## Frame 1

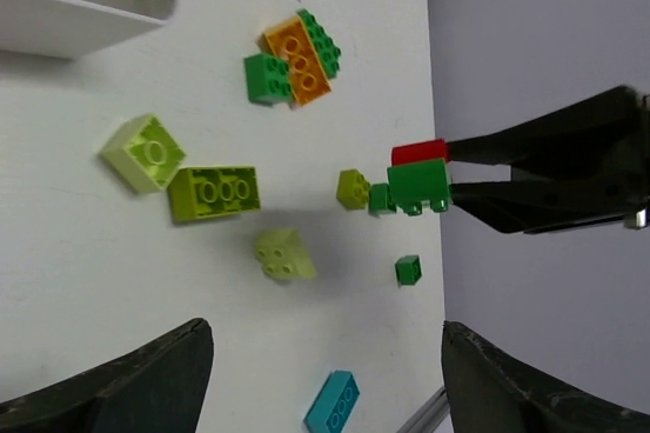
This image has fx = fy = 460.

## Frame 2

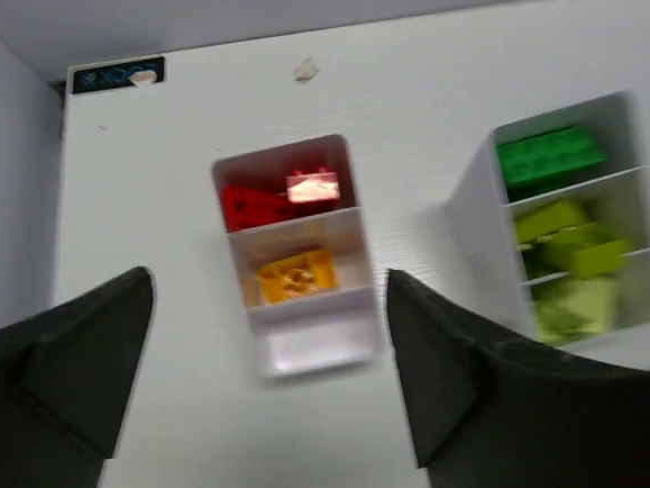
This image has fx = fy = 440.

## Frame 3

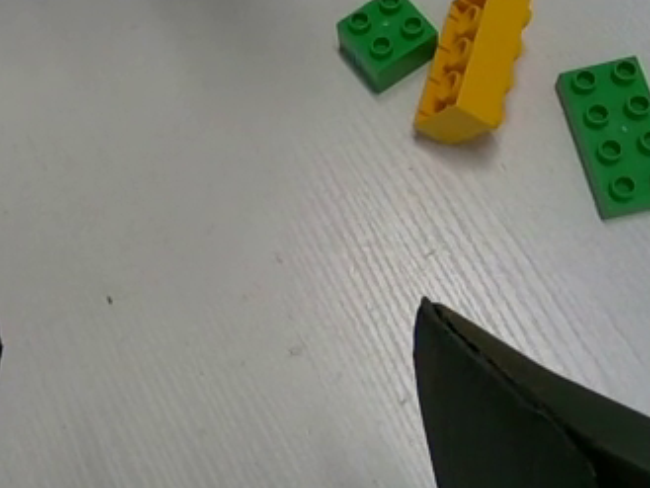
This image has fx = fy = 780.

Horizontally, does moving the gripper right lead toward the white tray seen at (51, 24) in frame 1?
No
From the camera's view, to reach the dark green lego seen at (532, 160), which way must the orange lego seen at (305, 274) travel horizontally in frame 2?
Right
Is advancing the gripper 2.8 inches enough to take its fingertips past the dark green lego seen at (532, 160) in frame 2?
No
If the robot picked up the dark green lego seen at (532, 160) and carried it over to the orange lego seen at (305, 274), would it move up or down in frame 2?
Down
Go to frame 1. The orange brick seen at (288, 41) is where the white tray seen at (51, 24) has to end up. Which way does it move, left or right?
Right
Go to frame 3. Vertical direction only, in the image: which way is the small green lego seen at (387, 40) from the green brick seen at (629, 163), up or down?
Up
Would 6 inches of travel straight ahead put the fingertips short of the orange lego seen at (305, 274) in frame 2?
No
